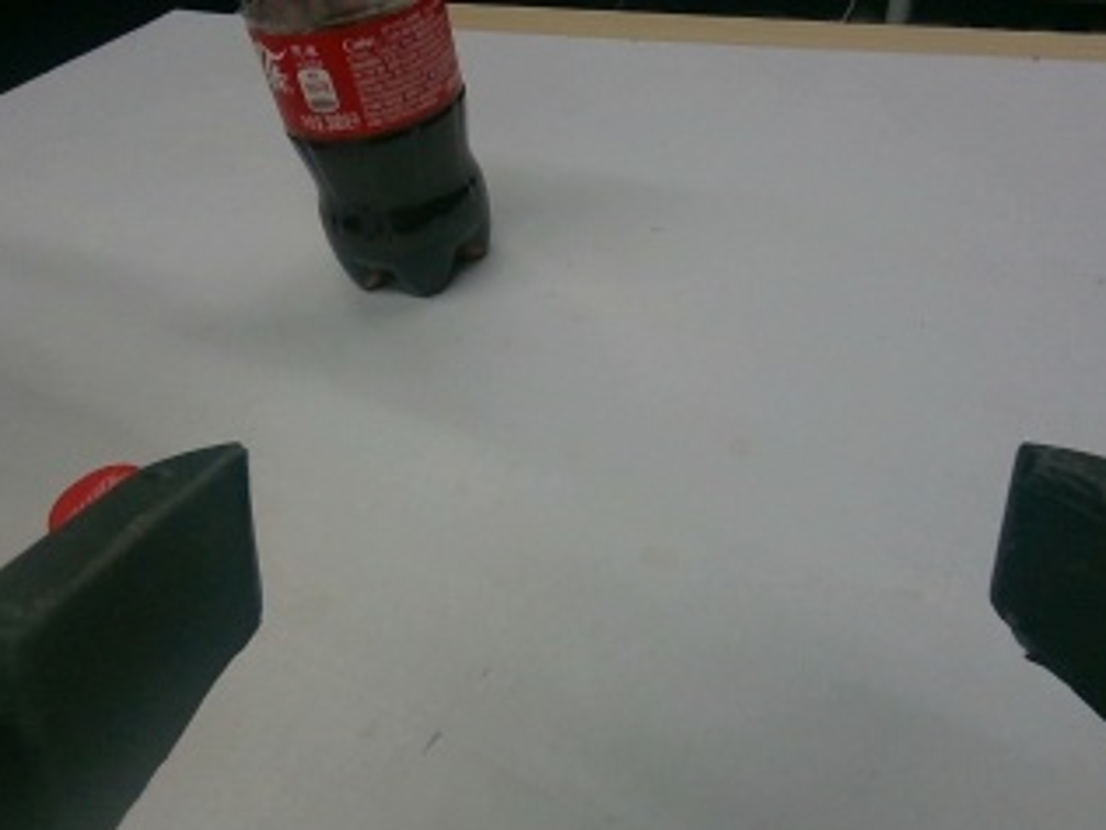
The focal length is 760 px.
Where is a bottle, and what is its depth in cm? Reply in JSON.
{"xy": [358, 64], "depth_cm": 22.1}
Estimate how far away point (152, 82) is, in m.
0.490
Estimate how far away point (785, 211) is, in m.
0.291
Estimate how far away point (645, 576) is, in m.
0.190
